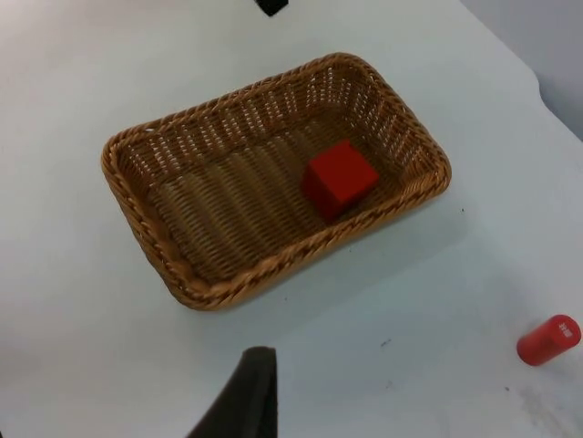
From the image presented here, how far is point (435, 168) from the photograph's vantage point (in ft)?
1.77

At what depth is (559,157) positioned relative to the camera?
2.106ft

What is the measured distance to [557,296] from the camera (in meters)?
0.55

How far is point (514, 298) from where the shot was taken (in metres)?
0.55

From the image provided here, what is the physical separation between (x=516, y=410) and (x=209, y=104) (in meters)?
0.39

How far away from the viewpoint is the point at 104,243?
52.4 centimetres

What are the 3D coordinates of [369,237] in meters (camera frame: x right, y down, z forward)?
(0.080, 0.003, 0.561)

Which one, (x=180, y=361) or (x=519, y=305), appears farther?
(x=519, y=305)

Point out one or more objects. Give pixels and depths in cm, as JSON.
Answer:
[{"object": "basket", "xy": [138, 195], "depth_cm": 49.7}, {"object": "cube", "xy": [339, 179], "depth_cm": 50.9}, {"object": "cylinder", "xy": [548, 340], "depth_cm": 47.2}]

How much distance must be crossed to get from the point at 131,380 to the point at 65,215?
176 millimetres

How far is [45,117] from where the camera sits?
58.7 centimetres

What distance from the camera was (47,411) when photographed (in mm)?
448

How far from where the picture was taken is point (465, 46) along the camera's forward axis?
71.7 cm

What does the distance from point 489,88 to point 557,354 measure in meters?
0.35

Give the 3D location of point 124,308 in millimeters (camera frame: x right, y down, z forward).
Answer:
(-148, 66, 496)

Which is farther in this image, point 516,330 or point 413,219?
point 413,219

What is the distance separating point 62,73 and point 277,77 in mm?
245
